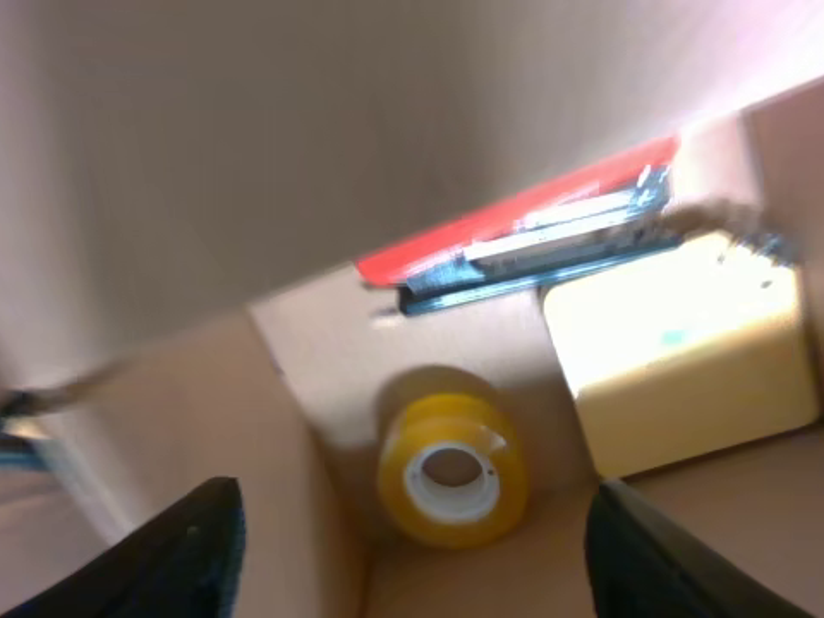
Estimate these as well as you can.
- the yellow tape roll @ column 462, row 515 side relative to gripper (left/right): right
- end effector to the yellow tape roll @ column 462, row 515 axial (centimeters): 9
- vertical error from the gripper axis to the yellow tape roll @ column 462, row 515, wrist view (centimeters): down by 9
